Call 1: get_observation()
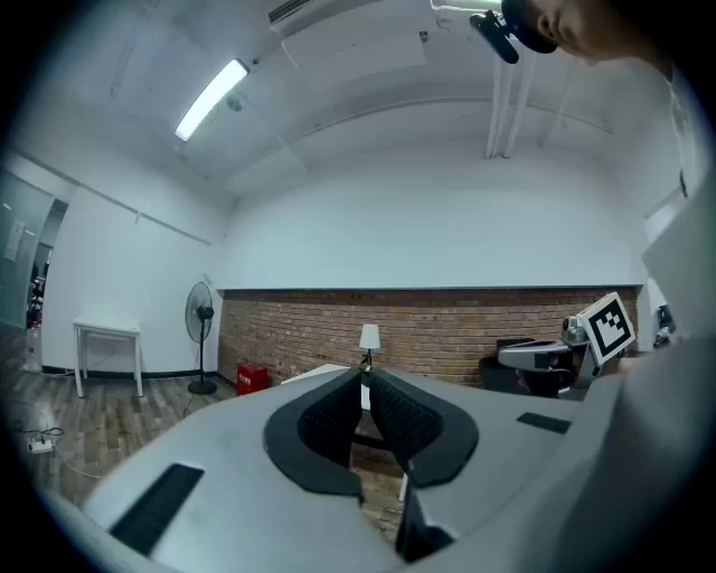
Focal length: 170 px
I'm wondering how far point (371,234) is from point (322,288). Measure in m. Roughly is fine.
0.7
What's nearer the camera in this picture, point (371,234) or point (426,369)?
point (426,369)
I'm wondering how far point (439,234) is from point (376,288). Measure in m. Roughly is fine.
0.7
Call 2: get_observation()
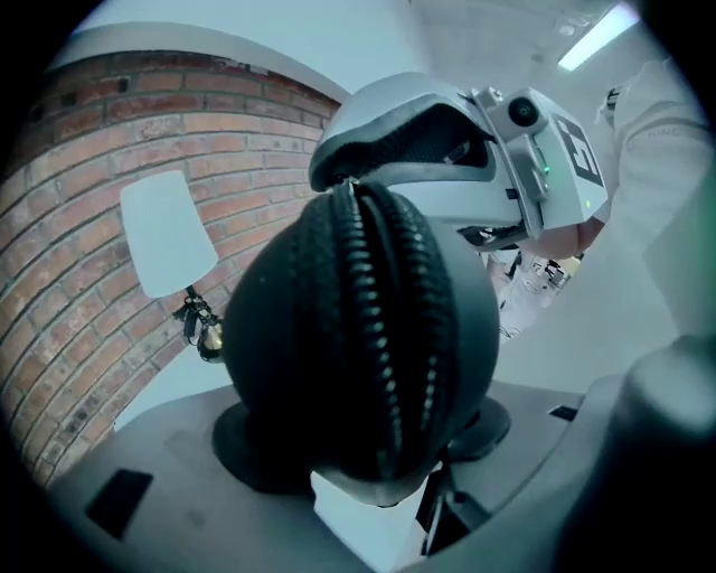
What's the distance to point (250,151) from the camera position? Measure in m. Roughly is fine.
0.4
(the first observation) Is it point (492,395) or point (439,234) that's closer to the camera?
point (492,395)
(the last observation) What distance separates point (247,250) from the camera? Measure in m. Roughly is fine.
0.5
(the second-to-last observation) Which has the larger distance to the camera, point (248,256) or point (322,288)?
point (248,256)
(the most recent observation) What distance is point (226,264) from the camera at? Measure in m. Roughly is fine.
0.4
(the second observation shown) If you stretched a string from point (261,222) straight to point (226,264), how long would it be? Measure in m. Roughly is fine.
0.2
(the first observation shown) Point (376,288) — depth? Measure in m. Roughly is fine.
1.3
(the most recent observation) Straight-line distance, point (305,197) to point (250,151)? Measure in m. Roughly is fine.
0.3
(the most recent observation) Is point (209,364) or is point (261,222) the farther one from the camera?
point (261,222)
